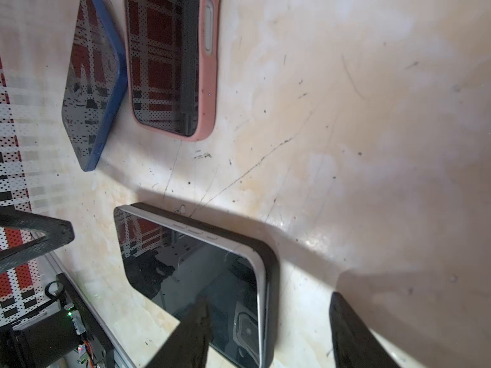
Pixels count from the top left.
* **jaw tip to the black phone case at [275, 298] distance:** 20 mm
